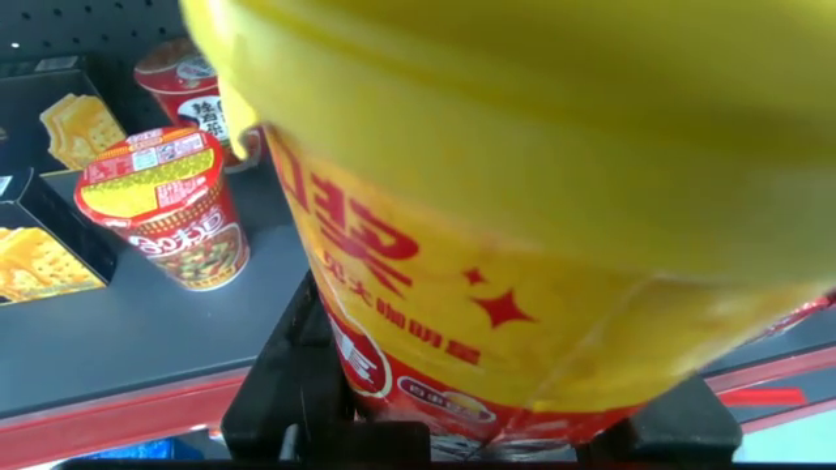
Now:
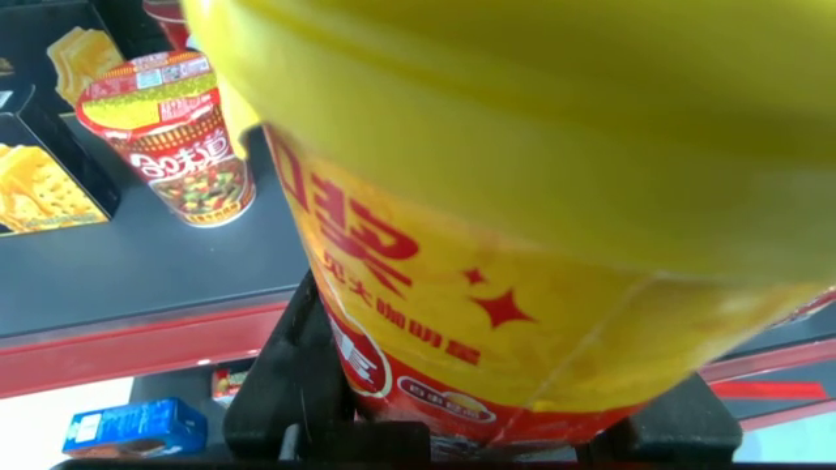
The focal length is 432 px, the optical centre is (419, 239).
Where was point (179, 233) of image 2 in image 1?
[176, 298]
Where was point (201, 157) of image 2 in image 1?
[197, 233]
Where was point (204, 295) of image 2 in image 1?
[202, 363]
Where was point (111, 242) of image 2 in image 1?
[109, 307]
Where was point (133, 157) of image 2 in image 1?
[132, 238]
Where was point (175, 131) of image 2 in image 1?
[173, 216]
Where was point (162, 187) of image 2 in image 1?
[160, 261]
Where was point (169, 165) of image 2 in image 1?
[166, 243]
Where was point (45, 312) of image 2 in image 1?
[45, 386]
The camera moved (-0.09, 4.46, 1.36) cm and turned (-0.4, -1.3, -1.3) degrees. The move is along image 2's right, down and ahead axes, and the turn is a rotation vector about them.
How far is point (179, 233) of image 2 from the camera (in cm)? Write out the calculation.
Match in image 1: (176, 298)
Lens distortion: small
With the camera's turn undone = (176, 298) rotated by (0.4, 1.3, 1.3) degrees = (188, 289)
Disparity in y = 289 - 233 = 56 px
Pixels from centre = 289 - 239 = 50 px
Depth = (focal length · move down - pixels from centre · move ahead) / disparity = (432 · 4.46 - 50 · 1.36) / 56 = (1926.72 - 68) / 56 = 1858.72 / 56 = 33.2 cm
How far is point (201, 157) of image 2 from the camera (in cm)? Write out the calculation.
Match in image 1: (197, 233)
Lens distortion: small
With the camera's turn undone = (197, 233) rotated by (0.4, 1.3, 1.3) degrees = (209, 225)
Disparity in y = 225 - 157 = 68 px
Pixels from centre = 225 - 239 = -14 px
Depth = (focal length · move down - pixels from centre · move ahead) / disparity = (432 · 4.46 - (-14) · 1.36) / 68 = (1926.72 - (-19.04)) / 68 = 1945.76 / 68 = 28.6 cm
